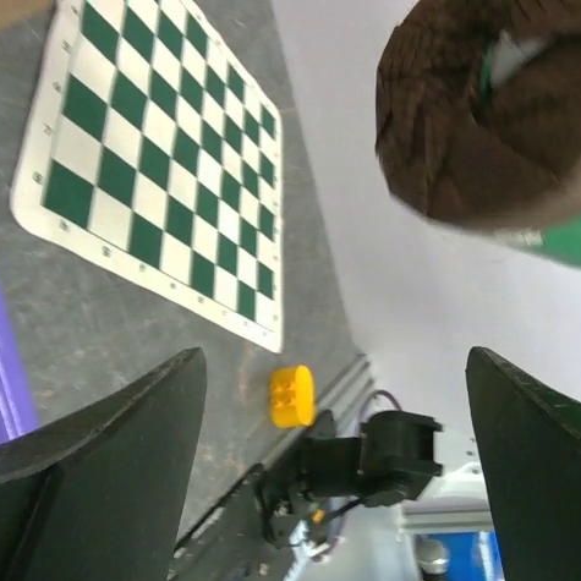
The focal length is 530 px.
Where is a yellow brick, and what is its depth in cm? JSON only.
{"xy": [291, 395], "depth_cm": 55.1}
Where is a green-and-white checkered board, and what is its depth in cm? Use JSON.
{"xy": [170, 159], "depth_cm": 46.7}
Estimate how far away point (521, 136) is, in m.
0.169
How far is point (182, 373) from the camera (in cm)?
12.3
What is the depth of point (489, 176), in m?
0.176
